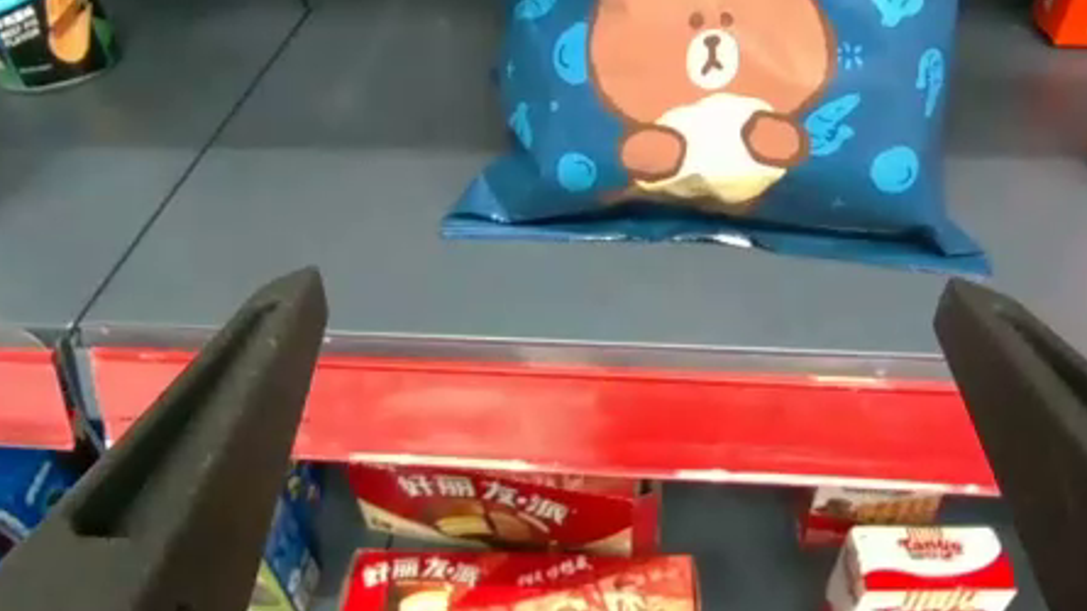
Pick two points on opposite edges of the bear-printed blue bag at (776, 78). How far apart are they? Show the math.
True size ≈ 15.7 cm
Edges: (499, 78), (946, 78)
Size in pixels = 946 - 499 = 447 px
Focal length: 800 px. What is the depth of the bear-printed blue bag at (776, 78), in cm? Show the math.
Depth = focal length × true size / size in pixels = 800 × 15.7 / 447 = 28.1 cm
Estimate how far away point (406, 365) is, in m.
0.281
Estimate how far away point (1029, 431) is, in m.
0.098
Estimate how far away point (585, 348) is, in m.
0.276
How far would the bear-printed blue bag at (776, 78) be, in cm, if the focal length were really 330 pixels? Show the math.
Depth = focal length × true size / size in pixels = 330 × 15.7 / 447 = 11.6 cm
